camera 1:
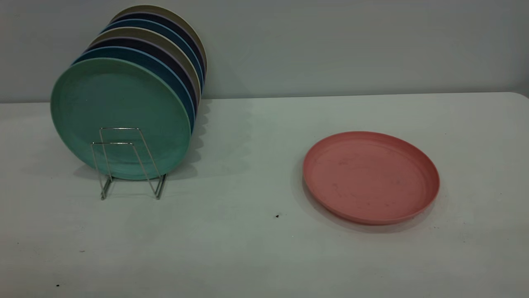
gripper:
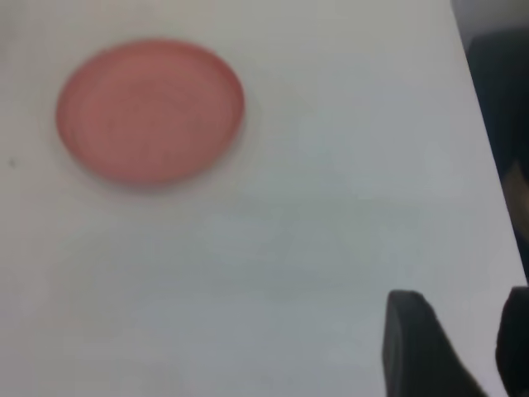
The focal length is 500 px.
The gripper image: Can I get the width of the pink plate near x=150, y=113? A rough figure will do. ~21 cm
